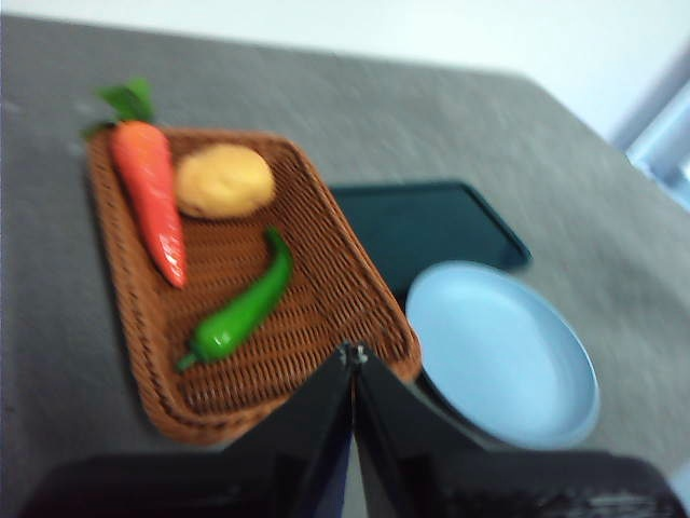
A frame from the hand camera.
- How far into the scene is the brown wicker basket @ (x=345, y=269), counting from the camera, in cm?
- 42.2cm
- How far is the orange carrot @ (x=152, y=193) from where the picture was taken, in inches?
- 15.3in
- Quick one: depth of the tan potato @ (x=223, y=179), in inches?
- 16.5in
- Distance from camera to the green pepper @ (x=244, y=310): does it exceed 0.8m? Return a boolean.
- False
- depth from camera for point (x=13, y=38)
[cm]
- 55.3cm
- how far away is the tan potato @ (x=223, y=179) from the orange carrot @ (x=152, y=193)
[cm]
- 6.0cm
